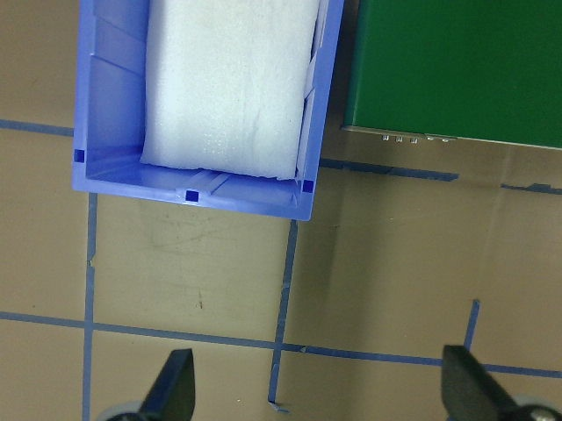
The straight-line distance between the gripper tips and the white foam sheet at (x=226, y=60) is 0.341 metres.
The side of the gripper that the blue plastic bin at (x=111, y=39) is on is the left.
The gripper's vertical error to the blue plastic bin, expressed in its own frame, is 0.184 metres up.
In camera coordinates, the blue plastic bin has a depth of 0.344 metres.
